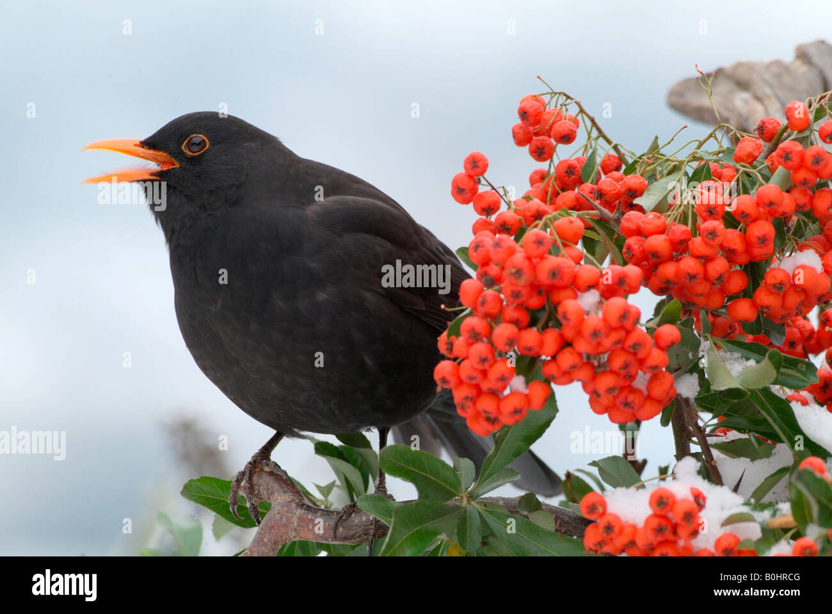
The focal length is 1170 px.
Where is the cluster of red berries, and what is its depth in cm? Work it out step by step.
Location: (559, 342)
Edge pixels: (454, 177), (641, 419)
Size in pixels = sqrt((641 - 454)^2 + (419 - 177)^2) = 306 px
Physical size: about 10.0 cm
Distance = focal length * physical size / size in pixels = 1170 * 10.0 / 306 = 38.2 cm
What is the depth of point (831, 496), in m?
0.36
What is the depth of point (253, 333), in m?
0.53
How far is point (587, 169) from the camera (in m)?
0.44
